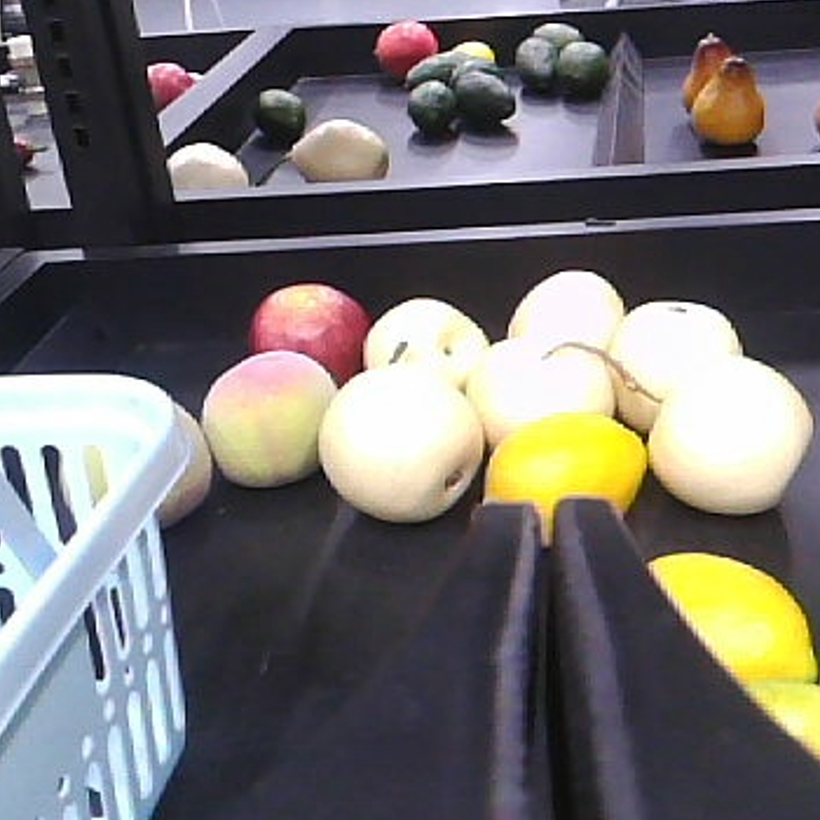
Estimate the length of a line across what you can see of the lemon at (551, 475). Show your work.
Actual size ≈ 8.4 cm
Edge pixels: (486, 500), (639, 443)
Size in pixels = √((639 - 486)² + (500 - 443)²) = 163 px
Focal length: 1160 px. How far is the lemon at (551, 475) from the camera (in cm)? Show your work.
Distance from the camera = focal length · actual size / size in pixels = 1160 · 8.4 / 163 = 59.8 cm
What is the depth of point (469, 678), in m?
0.082
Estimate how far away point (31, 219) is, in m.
0.918
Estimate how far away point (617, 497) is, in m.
0.577
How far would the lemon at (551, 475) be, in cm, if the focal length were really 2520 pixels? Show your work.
Distance from the camera = focal length · actual size / size in pixels = 2520 · 8.4 / 163 = 129.9 cm
